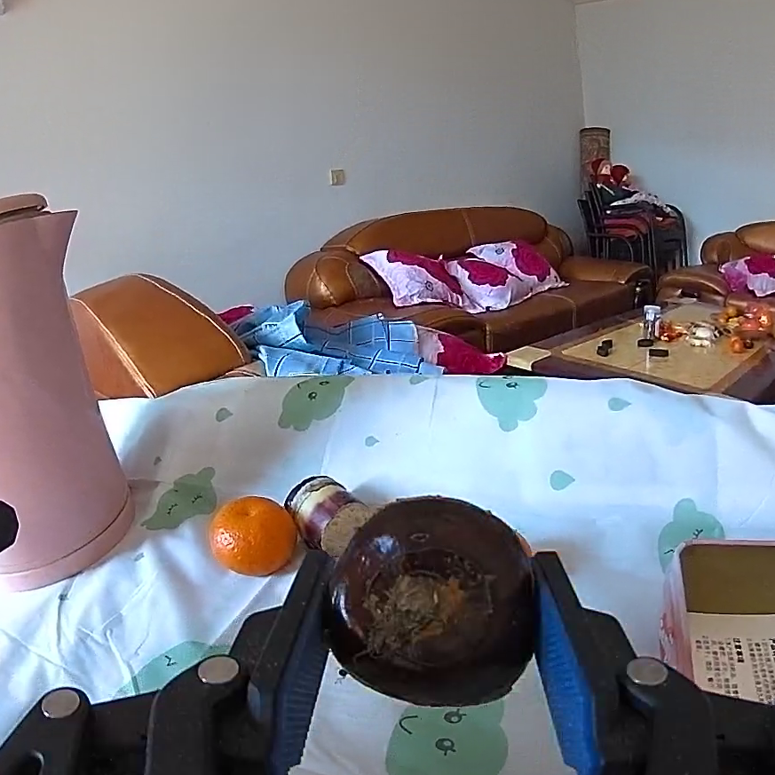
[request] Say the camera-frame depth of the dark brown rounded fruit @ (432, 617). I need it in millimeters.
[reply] 93
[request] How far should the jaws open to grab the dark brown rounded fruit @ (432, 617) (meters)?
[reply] 0.039
